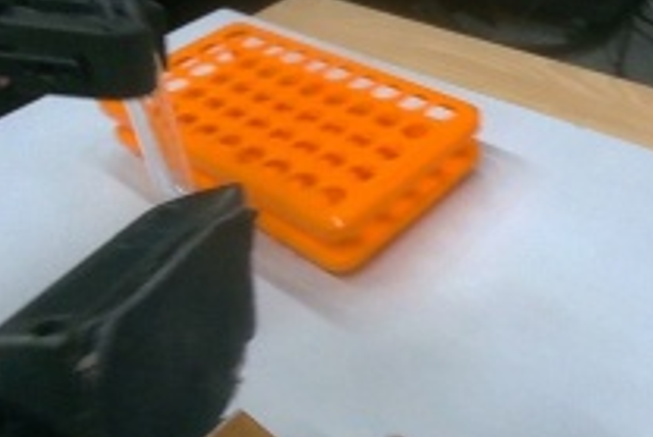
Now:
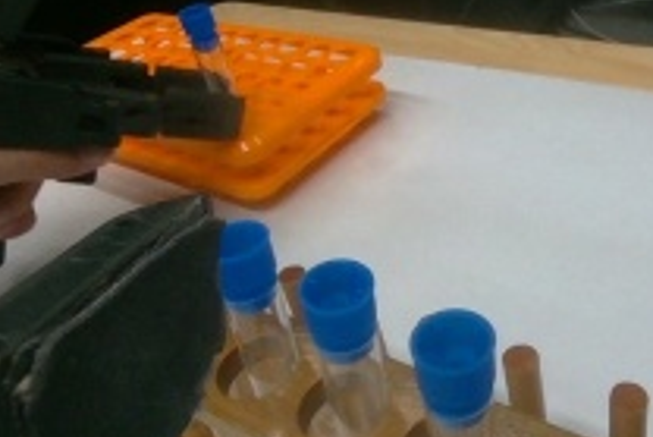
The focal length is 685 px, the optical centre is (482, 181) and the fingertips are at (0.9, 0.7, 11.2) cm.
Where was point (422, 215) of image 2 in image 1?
[513, 314]
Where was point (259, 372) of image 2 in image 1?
out of view
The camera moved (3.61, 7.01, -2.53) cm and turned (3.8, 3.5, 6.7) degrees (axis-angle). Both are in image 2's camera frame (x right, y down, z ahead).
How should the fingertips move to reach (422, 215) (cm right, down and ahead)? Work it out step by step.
Match in image 1: (513, 314)
Lens distortion: small
Corrected for the turn = (513, 314) rotated by (-3.8, -3.5, -6.7) degrees = (490, 359)
Shift in y = 359 - 215 = 144 px
Pixels from centre = 359 - 181 = 178 px
Depth = (focal length × move down - pixels from centre × move ahead) / shift = (685 × 7.01 - 178 × (-2.53)) / 144 = (4801.85 - (-450.34)) / 144 = 5252.19 / 144 = 36.5 cm
Right of the camera = (x - centre x) × depth / focal length = (422 - 482) × 36.5 / 685 = -3.2 cm
Down from the camera = (y - centre y) × depth / focal length = (215 - 181) × 36.5 / 685 = 1.8 cm
From the fingertips = (right, down, depth) - fingertips = (-3.2, 1.8, 36.5) - (0.9, 0.7, 11.2) = (-4.1, 1.1, 25.3) cm
Would closing now pinch that exact spot? no
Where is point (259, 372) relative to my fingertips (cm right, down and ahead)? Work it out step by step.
Match in image 1: out of view, so can't triangulate
Depth by eye ≈ 17.6 cm
Right of the camera = (x - centre x) × depth / focal length = (259 - 482) × 17.6 / 685 = -5.7 cm
Down from the camera = (y - centre y) × depth / focal length = (372 - 181) × 17.6 / 685 = 4.9 cm
From the fingertips = (right, down, depth) - fingertips = (-5.7, 4.9, 17.6) - (0.9, 0.7, 11.2) = (-6.6, 4.2, 6.4) cm
Would closing now pinch that exact spot? no
